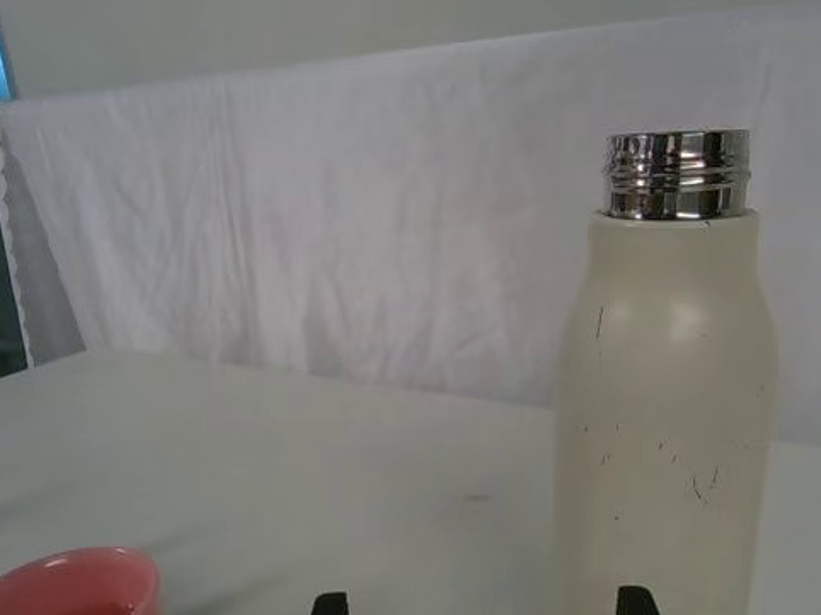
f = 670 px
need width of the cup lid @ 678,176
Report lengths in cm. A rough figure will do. 2 centimeters.
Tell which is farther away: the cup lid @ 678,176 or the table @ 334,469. The table.
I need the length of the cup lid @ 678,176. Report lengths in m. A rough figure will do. 0.03 meters.
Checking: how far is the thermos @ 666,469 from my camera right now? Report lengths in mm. 171 millimeters.
